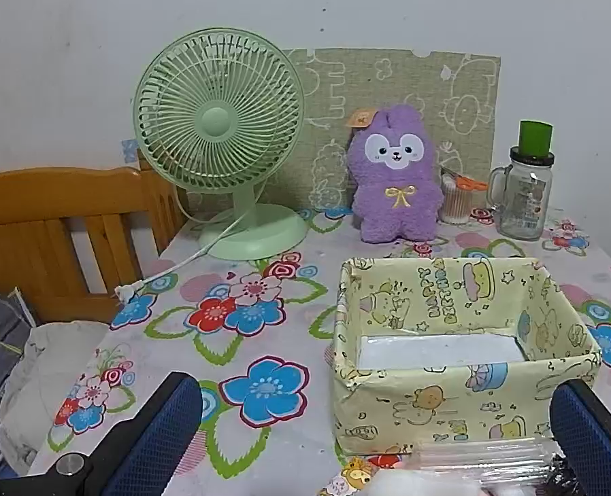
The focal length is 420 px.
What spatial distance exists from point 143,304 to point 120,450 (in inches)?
18.76

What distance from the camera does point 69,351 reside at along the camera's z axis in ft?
1.876

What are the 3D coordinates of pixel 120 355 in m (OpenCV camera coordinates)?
(-0.213, 0.118, 0.431)

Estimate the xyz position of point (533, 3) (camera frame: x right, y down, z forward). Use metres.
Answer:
(0.369, -0.427, 0.544)

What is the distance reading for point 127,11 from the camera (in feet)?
2.010

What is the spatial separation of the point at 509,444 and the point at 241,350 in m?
0.281

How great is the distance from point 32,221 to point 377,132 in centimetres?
74.2

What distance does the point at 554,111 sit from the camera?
2.056 ft

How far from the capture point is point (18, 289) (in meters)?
0.862

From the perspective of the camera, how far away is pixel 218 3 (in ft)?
1.980

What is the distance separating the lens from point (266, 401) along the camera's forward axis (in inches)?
14.37

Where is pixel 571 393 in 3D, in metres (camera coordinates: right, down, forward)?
(0.067, 0.038, 0.086)

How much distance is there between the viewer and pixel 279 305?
19.69 inches

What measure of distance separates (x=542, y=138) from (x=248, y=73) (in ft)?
1.400

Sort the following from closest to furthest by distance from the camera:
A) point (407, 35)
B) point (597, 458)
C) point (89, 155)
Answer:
point (597, 458)
point (407, 35)
point (89, 155)

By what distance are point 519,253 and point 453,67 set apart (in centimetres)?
32.7

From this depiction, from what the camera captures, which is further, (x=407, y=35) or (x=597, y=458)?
(x=407, y=35)

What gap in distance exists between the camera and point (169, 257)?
0.624 meters

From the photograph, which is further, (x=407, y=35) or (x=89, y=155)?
(x=89, y=155)

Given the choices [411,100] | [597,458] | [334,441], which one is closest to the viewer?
[597,458]

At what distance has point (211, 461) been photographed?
308mm

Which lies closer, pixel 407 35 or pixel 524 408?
pixel 524 408

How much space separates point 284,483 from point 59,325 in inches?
22.03
